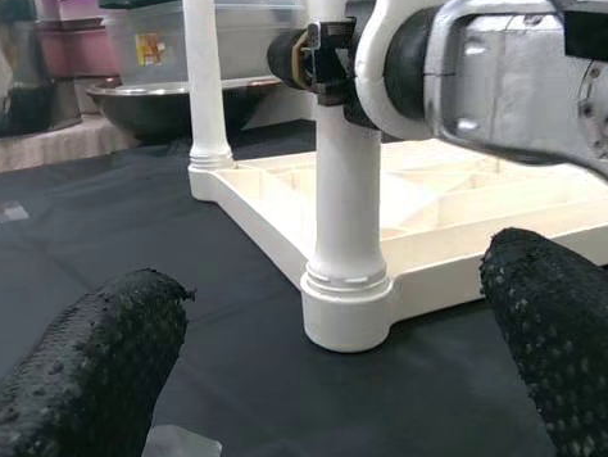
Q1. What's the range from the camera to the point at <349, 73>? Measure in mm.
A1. Looks like 214 mm.

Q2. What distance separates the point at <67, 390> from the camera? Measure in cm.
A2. Around 6.1 cm.

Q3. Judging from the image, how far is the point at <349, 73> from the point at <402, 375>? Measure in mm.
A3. Close to 145 mm.

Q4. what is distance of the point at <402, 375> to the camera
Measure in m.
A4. I'd estimate 0.256 m.

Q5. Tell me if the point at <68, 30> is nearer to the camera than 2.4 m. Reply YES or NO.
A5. YES.

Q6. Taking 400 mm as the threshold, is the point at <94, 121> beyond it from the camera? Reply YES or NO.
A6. YES.

